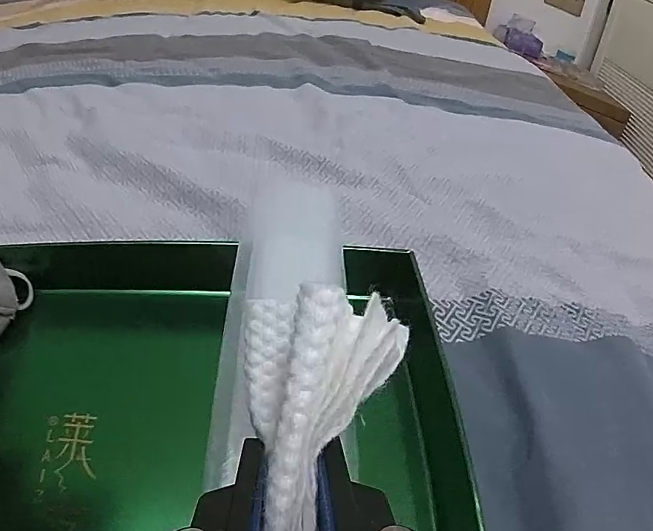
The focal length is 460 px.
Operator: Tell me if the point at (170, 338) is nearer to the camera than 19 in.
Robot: Yep.
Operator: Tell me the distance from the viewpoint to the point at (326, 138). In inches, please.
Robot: About 14.6 in.
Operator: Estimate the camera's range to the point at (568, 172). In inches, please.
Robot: About 16.1 in.
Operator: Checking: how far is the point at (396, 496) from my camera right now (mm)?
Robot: About 158 mm.
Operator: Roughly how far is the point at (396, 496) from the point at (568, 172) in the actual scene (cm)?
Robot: About 37.9 cm.
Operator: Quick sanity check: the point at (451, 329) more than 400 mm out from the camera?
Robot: Nope.
